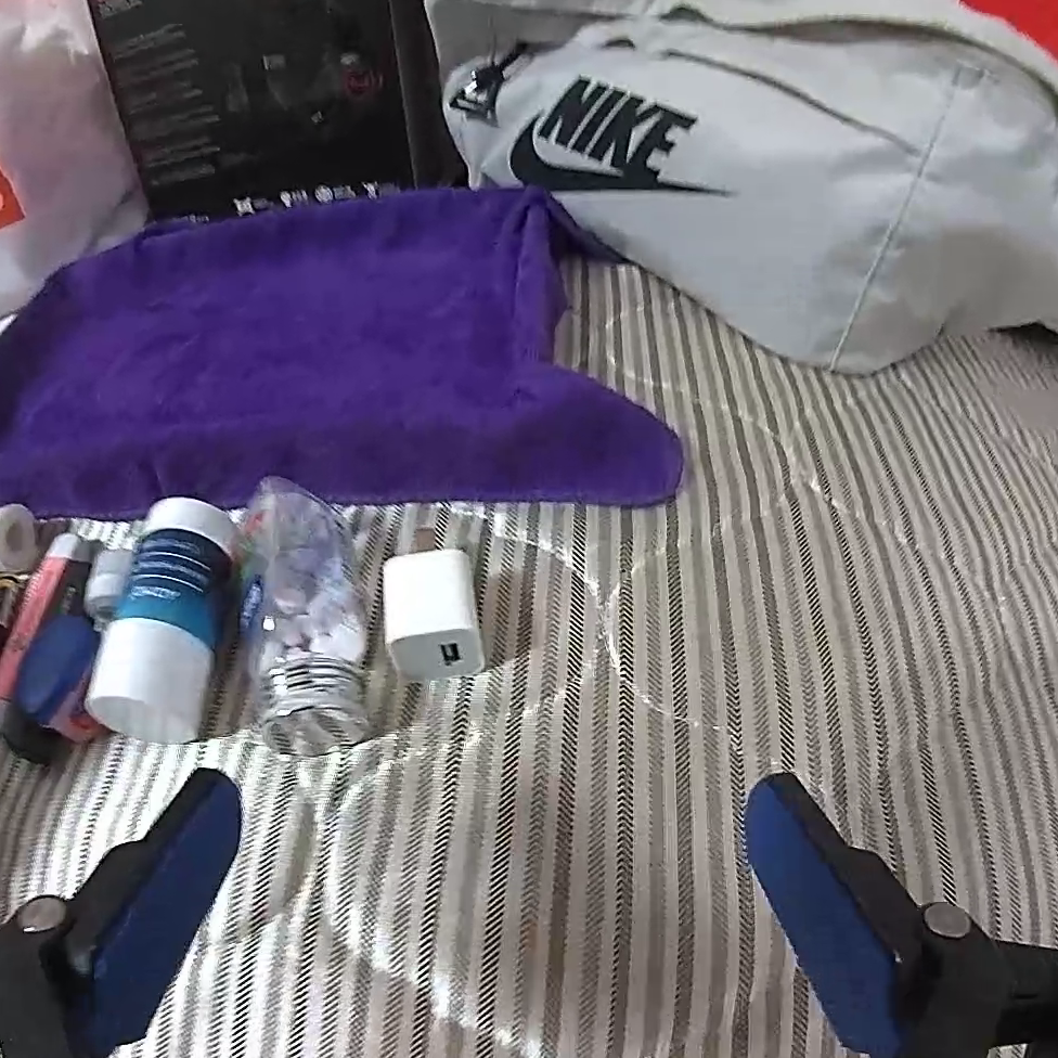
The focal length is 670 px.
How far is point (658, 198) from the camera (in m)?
0.263
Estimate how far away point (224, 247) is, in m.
0.344
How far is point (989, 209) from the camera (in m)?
0.169
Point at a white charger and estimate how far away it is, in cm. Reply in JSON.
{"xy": [434, 617], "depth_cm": 18.2}
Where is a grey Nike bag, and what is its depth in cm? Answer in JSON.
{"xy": [805, 140], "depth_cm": 19.6}
